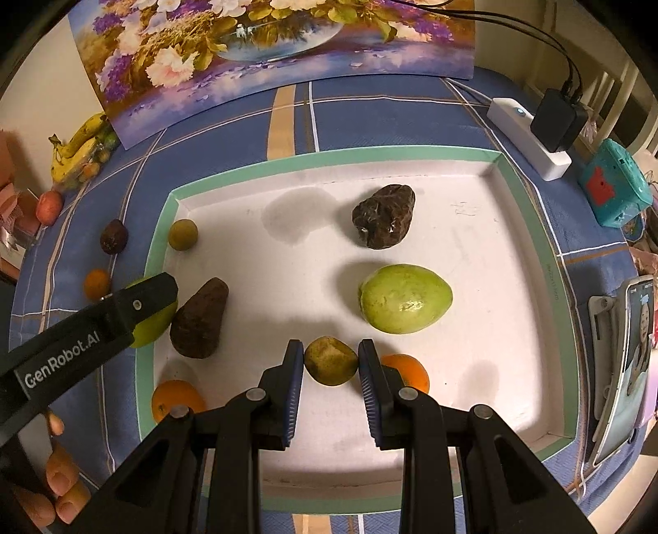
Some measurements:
The estimated width of the small round tan fruit located at [330, 360] is 1.0 in.
Comparing how far the small round tan fruit located at [330, 360] and the white tray located at [277, 236] are from the camera, the farther is the white tray.
Judging by eye, the orange located at [412, 371] is 4.5 in from the camera.
